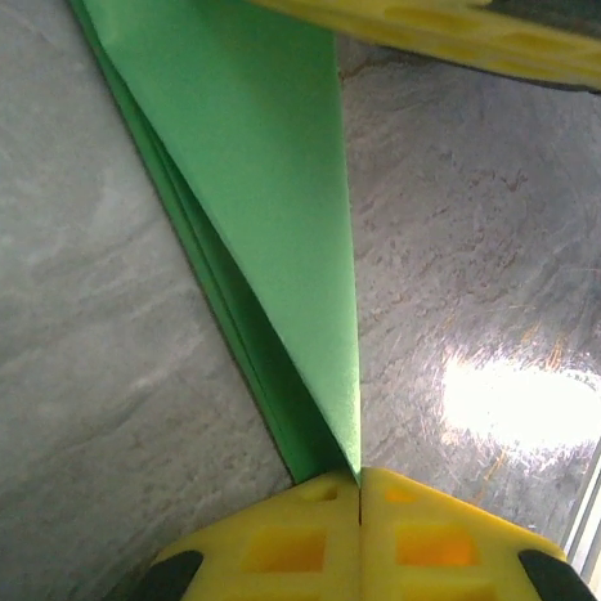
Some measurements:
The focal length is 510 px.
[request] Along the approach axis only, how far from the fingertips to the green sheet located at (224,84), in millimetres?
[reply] 6 millimetres
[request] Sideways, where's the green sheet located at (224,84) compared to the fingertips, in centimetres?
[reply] 1.8 centimetres left
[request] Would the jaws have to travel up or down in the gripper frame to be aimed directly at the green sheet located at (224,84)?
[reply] up
